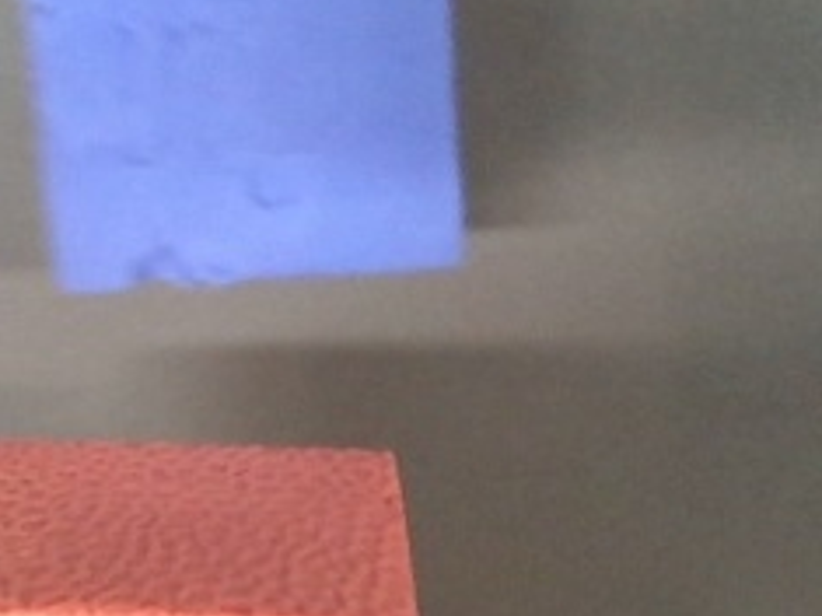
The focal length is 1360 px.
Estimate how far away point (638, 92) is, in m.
0.25
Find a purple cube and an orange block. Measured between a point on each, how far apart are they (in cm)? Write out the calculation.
Purple cube: at (239, 82), depth: about 19.5 cm
Orange block: at (138, 596), depth: about 14.4 cm
Gap in the image plane: about 6.4 cm
Depth gap = 19.5 - 14.4 = 5.1 cm
Distance = sqrt(gap in the image plane^2 + depth gap^2) = sqrt(6.4^2 + 5.1^2) = 8.2 cm
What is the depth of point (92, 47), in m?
0.20
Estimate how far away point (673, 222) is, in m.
0.26
